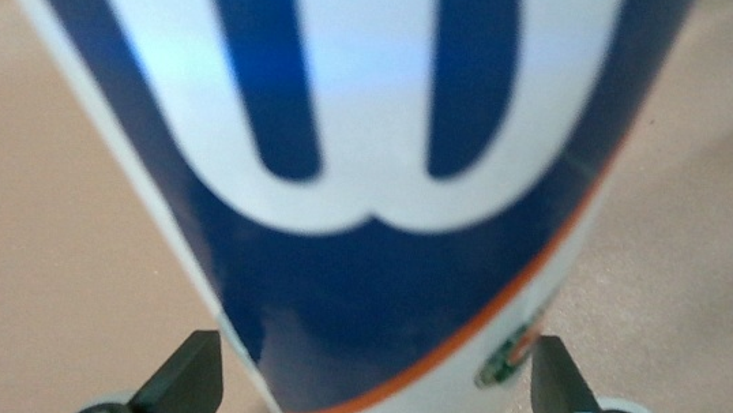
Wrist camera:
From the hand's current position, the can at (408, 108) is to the right.
